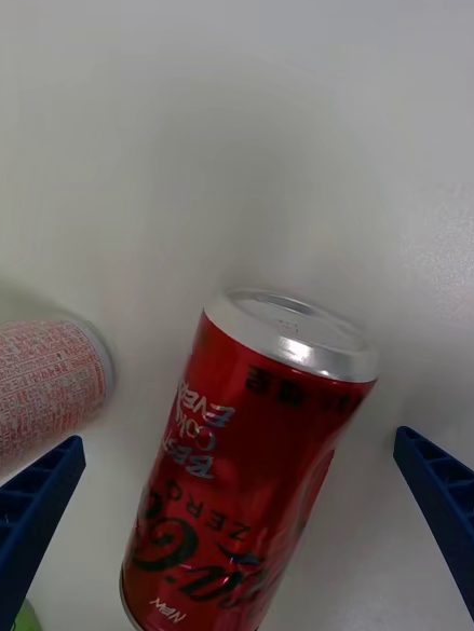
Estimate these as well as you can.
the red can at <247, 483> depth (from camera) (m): 0.10
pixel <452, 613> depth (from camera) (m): 0.14
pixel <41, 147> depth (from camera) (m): 0.17
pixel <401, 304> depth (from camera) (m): 0.13
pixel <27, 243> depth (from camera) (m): 0.18
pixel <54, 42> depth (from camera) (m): 0.16
